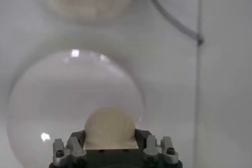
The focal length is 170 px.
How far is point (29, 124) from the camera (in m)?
0.390
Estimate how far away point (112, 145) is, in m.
0.229
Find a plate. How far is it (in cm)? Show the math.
Pixel: (44, 114)
Edges: (10, 143), (124, 69)
Span in pixels = √((124 − 10)² + (143 − 69)²) = 136 px
Real span ≈ 31.5 cm
Depth = focal length × real span / span in pixels = 170 × 31.5 / 136 = 39.4 cm
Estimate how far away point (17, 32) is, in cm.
39.9
